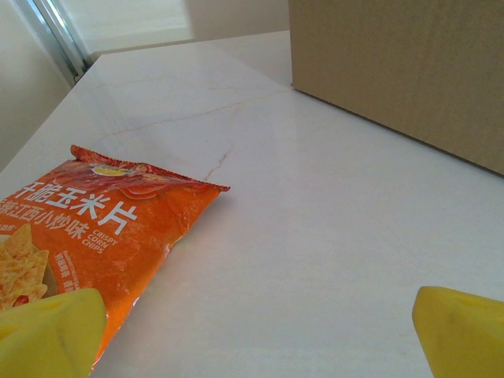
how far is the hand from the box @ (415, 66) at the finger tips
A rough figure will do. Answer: Approx. 17 centimetres
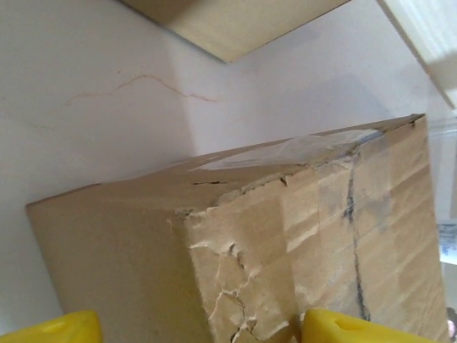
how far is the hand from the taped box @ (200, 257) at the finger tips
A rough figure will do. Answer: Approx. 3 centimetres
